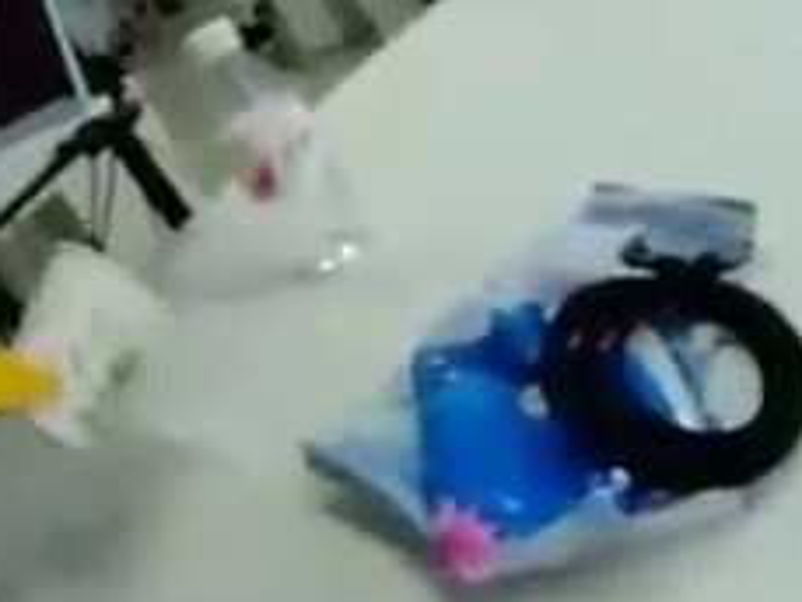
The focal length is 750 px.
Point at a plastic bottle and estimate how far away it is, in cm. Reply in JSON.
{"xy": [288, 173], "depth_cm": 45.5}
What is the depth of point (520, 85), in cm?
60.1
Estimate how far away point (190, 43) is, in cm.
43.0
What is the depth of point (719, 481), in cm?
22.2
